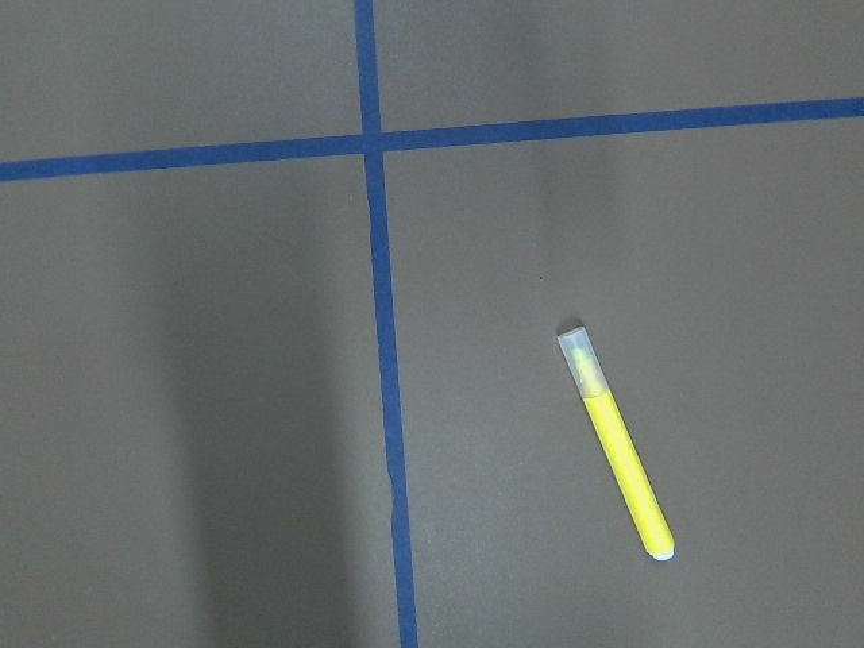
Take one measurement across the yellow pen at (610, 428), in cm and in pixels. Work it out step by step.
True size ~ 14.0 cm
Edges: (569, 330), (665, 559)
Apparent size = sqrt((665 - 569)**2 + (559 - 330)**2) = 248 px
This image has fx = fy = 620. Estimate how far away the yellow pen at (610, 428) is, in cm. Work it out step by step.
Depth = focal length * true size / apparent size = 620 * 14.0 / 248 = 35.0 cm
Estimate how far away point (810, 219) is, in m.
0.34
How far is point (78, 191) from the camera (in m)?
0.34
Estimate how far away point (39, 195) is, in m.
0.34
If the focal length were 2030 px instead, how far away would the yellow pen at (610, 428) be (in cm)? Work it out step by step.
Depth = focal length * true size / apparent size = 2030 * 14.0 / 248 = 114.6 cm
